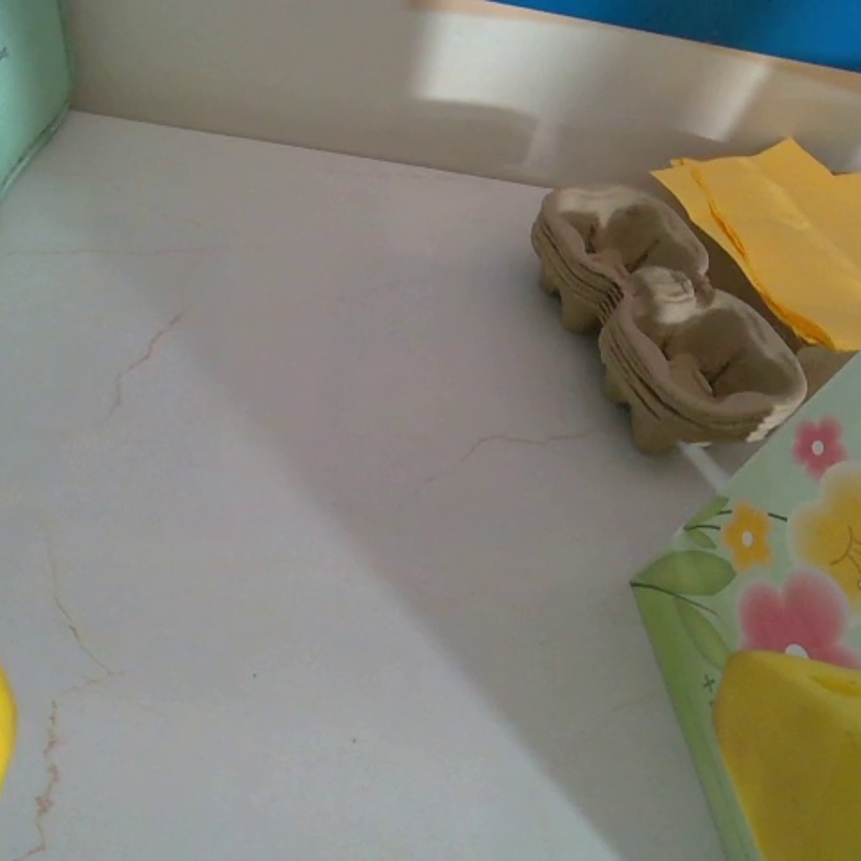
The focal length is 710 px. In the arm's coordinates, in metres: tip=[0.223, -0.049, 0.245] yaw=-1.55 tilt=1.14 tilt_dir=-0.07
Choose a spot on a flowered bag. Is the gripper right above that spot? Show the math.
Flowered bag: pixel (802, 560)
Spot straight below the gripper: below the picture
Error right in the picture: about 0.198 m
Error up in the picture: about 0.100 m
Picture right, in the arm's axes = (cos(yaw), sin(yaw)) = (cos(-1.55), sin(-1.55)) = (0.021, -1.000)
Picture up, in the arm's axes = (-sin(yaw), cos(yaw)) = (1.000, 0.021)
Move = error right * picture right + error up * picture up = 0.198 * (0.021, -1.000) + 0.100 * (1.000, 0.021) = (0.104, -0.196) m
New position = tip + move = (0.223, -0.049) + (0.104, -0.196) = (0.327, -0.245) m
Distance to move = sqrt(0.104^2 + (-0.196)^2) = 0.222 m
Lined up (within 0.02 m)? 0.222 >= 0.02, so no
